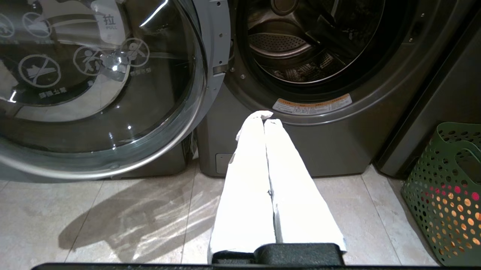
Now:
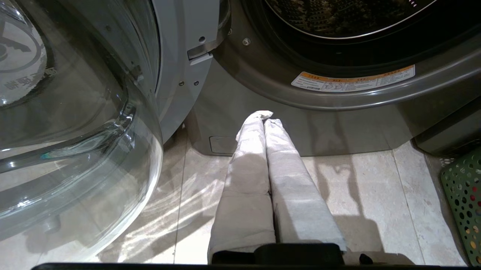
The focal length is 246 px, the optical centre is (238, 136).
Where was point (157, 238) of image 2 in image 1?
[168, 240]
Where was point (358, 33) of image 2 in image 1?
[312, 80]
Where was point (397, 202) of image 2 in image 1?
[370, 213]
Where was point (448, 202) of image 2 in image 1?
[411, 211]
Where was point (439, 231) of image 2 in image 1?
[407, 234]
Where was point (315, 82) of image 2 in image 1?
[288, 106]
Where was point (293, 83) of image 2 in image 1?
[273, 107]
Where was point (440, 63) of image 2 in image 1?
[365, 93]
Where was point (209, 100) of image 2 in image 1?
[218, 116]
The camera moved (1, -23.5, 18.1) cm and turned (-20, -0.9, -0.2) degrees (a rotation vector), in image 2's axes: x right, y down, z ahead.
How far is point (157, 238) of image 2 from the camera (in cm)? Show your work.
Same point in image 1: (168, 240)
Lens distortion: small
Without the rotation = (168, 240) rotated by (20, 0.9, 0.2) degrees = (177, 148)
Disparity in y = 148 − 238 = -90 px
Pixels from centre = 148 − 136 = 12 px
Depth = (focal length × move down − pixels from centre × move ahead) / disparity = (246 × (-23.5) − 12 × 18.1) / (-90) = (-5781 − 217.2) / (-90) = -5998.2 / (-90) = 66.6 cm
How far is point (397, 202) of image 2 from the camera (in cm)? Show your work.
Same point in image 1: (370, 213)
Lens distortion: small
Without the rotation = (370, 213) rotated by (20, 0.9, 0.2) degrees = (369, 125)
Disparity in y = 125 − 202 = -77 px
Pixels from centre = 125 − 136 = -11 px
Depth = (focal length × move down − pixels from centre × move ahead) / disparity = (246 × (-23.5) − (-11) × 18.1) / (-77) = (-5781 − (-199.1)) / (-77) = -5581.9 / (-77) = 72.5 cm
